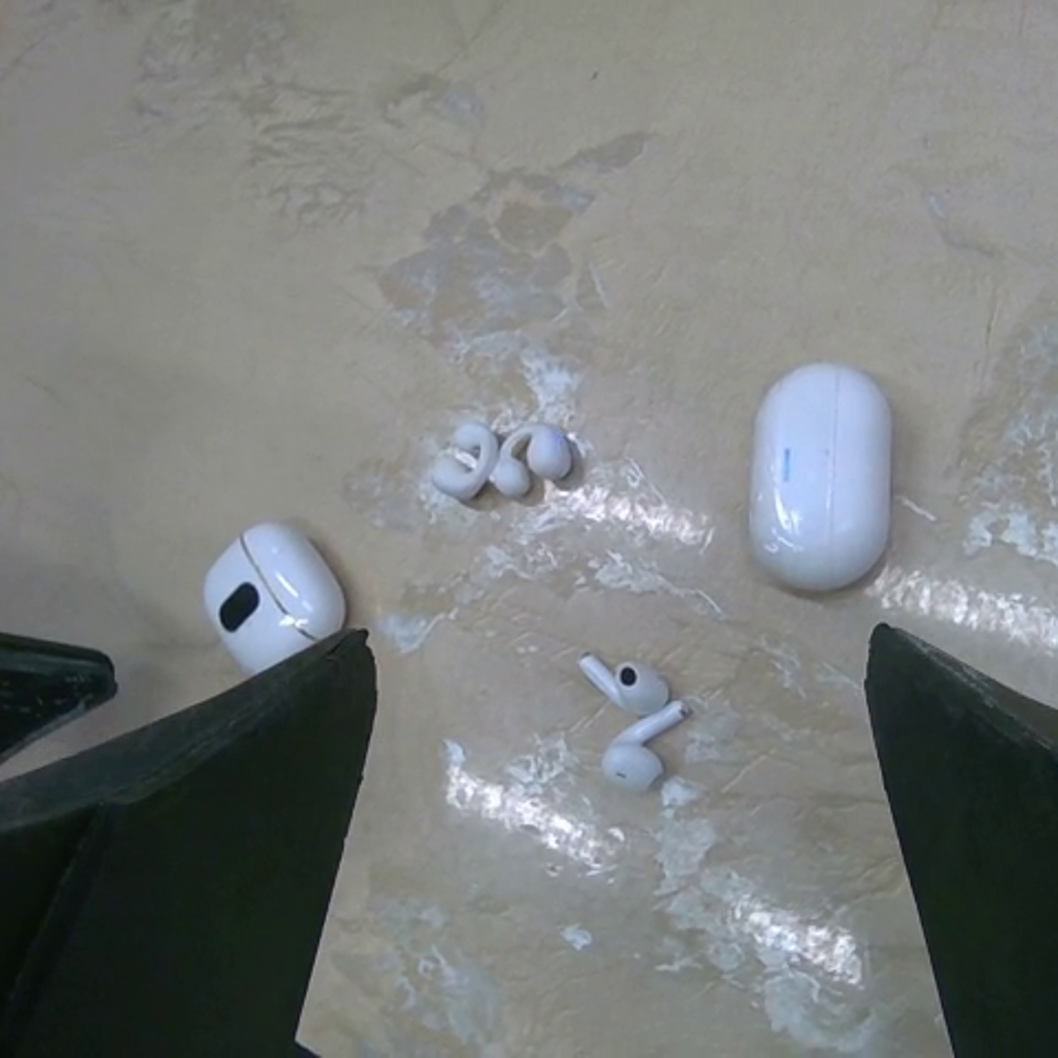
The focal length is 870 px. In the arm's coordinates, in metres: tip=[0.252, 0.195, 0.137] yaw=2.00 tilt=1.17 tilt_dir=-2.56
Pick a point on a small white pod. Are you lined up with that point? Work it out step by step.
Small white pod: at (821, 474)
Where the gripper would land if lowered vertically: (758, 704)
Error right in the picture ≈ 0.025 m
Error up in the picture ≈ 0.060 m
Picture right, in the arm's axes = (cos(yaw), sin(yaw)) = (cos(2.00), sin(2.00)) = (-0.416, 0.909)
Picture up, in the arm's axes = (-sin(yaw), cos(yaw)) = (-0.909, -0.416)
Move = error right × picture right + error up × picture up = 0.025 × (-0.416, 0.909) + 0.060 × (-0.909, -0.416) = (-0.065, -0.002) m
Goal = tip + move = (0.252, 0.195) + (-0.065, -0.002) = (0.187, 0.193) m
Distance to move = √((-0.065)² + (-0.002)²) = 0.065 m
Lined up (within 0.02 m)? 0.065 ≥ 0.02, so no
